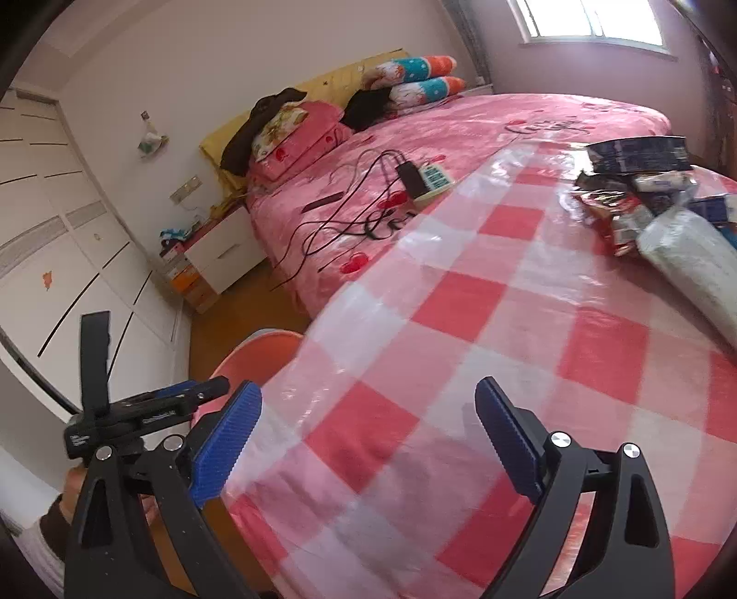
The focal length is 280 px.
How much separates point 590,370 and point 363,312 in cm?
16.1

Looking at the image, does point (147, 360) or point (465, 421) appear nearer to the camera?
point (465, 421)

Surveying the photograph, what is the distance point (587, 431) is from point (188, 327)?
83.12 inches

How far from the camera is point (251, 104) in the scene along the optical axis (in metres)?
1.543

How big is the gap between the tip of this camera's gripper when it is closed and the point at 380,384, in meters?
0.048

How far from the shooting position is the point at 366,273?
0.232 m

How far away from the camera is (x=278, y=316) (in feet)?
4.401

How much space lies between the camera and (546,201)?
9.27 inches

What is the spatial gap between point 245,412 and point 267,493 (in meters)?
0.085

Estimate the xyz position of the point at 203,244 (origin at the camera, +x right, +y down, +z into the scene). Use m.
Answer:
(-1.053, -0.382, 1.536)

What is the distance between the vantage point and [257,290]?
1.633 meters

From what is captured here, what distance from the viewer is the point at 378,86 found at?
62.67 inches

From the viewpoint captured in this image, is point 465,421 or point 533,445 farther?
point 465,421

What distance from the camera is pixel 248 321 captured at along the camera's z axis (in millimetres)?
1442

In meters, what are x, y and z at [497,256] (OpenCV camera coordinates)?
(0.102, -0.039, 0.212)

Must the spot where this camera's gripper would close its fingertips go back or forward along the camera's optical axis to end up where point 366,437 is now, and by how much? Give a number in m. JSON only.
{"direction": "forward", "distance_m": 0.023}

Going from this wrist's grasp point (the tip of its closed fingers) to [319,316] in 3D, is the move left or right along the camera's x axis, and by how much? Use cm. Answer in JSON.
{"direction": "left", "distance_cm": 3.9}

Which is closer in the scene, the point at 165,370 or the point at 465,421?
the point at 465,421

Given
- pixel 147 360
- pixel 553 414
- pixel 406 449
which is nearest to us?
pixel 553 414

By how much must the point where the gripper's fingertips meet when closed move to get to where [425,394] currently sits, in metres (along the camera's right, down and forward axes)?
(0.031, 0.015, 0.028)

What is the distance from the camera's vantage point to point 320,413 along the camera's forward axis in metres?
0.175

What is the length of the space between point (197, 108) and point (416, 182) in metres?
1.945

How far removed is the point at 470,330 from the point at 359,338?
0.077m

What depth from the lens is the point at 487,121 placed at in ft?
2.760

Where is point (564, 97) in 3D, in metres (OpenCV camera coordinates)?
(1.041, -1.120, 0.943)

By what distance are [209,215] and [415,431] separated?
212.6cm

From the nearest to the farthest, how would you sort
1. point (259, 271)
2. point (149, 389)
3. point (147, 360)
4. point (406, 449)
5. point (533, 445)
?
point (533, 445) < point (406, 449) < point (149, 389) < point (147, 360) < point (259, 271)
